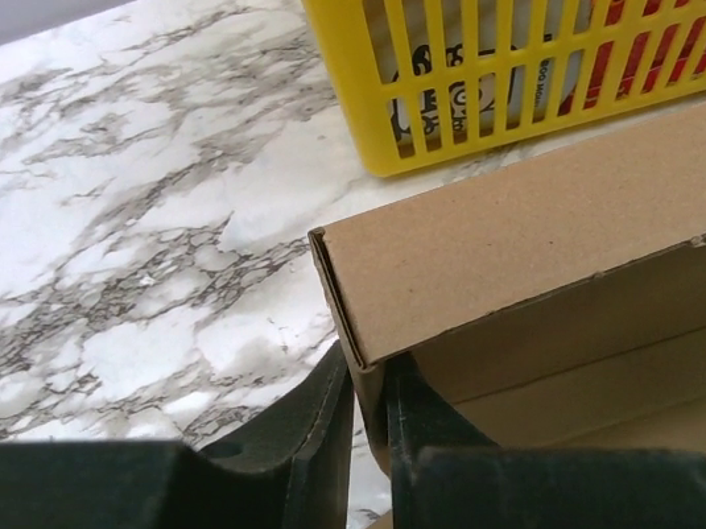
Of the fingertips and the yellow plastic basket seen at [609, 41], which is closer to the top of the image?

the yellow plastic basket seen at [609, 41]

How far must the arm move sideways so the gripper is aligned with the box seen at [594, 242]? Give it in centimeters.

right: 4.8

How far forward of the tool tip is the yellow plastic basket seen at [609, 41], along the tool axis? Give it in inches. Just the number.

6.1

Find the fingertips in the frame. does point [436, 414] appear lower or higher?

lower

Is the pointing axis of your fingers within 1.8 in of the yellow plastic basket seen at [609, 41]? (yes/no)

no

